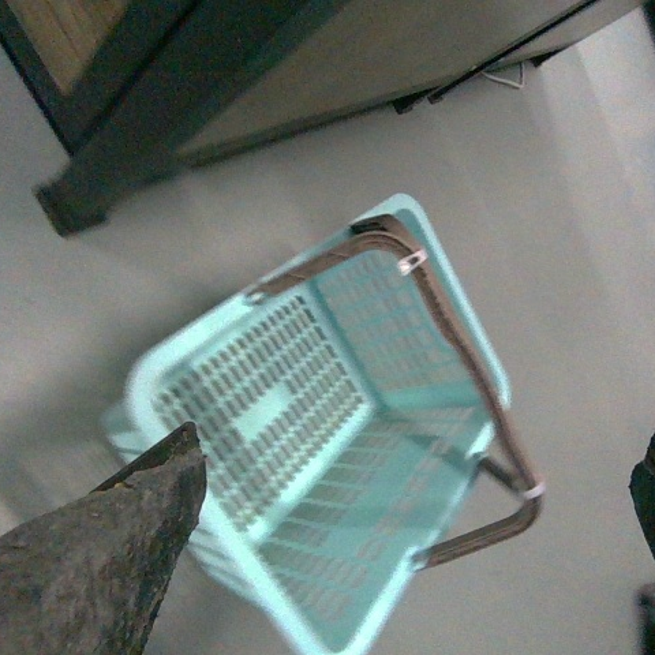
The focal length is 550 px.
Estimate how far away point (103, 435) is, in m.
0.531
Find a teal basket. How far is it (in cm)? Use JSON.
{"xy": [363, 307], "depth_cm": 69.8}
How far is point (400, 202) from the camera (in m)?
0.584
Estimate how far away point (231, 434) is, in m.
0.604
